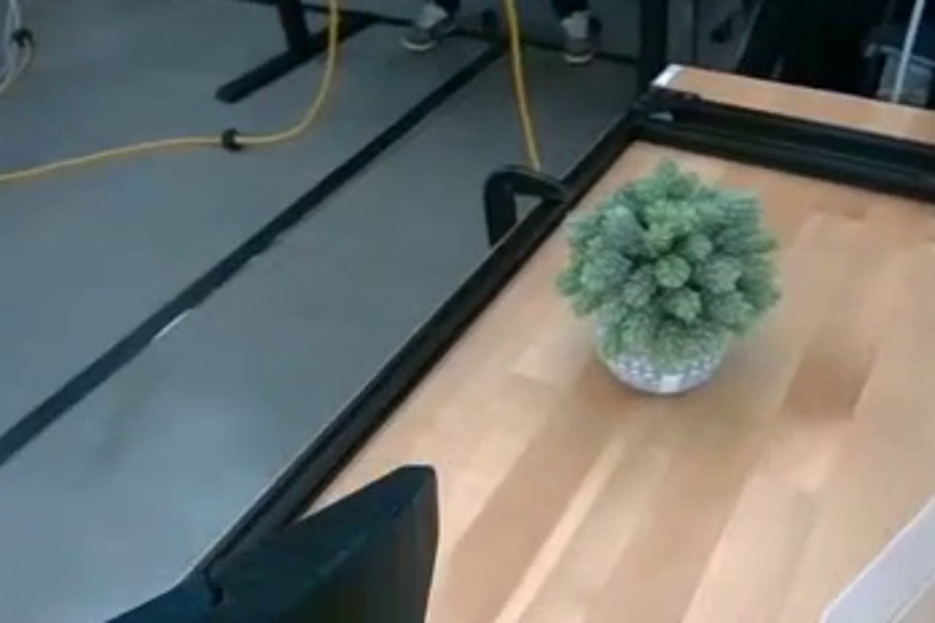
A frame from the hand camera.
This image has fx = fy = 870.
> Test: the green plant width greater than 6 cm?
yep
